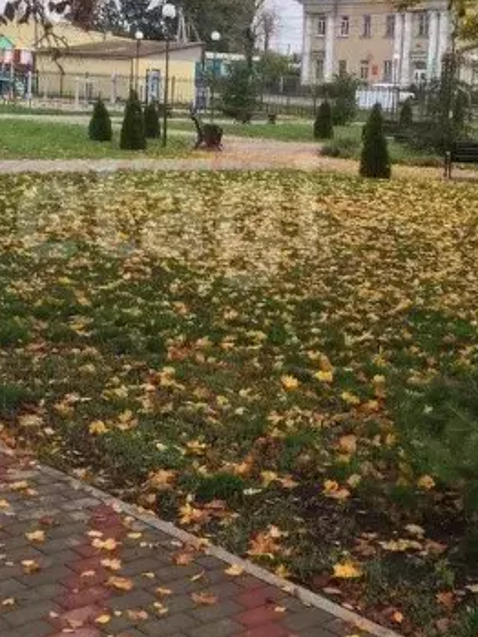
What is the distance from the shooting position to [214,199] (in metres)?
15.3

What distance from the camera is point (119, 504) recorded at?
4691 mm

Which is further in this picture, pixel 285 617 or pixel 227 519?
pixel 227 519

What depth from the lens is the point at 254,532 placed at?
4524mm

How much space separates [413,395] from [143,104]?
22.0m

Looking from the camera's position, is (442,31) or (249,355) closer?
(249,355)

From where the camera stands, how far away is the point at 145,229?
1214cm

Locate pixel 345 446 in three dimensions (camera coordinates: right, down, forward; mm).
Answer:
(508, 605, 5529)

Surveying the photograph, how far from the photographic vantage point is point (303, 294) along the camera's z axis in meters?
9.03

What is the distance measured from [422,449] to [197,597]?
1.03 meters

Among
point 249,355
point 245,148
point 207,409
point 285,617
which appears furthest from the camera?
point 245,148

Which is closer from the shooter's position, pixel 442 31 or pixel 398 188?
pixel 398 188

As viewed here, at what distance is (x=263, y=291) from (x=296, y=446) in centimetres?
374

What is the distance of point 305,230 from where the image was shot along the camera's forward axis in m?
12.8

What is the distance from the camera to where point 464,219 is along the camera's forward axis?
14519 millimetres

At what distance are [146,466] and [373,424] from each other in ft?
4.36

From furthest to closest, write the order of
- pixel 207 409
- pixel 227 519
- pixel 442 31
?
1. pixel 442 31
2. pixel 207 409
3. pixel 227 519

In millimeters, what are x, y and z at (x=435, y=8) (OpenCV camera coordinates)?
(10804, -17056, 61068)

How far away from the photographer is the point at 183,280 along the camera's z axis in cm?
936

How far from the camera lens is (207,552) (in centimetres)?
430

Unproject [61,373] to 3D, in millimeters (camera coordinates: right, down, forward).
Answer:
(-1029, 313, 6493)

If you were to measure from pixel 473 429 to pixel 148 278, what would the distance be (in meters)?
5.64

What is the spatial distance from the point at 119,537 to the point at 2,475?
31.9 inches
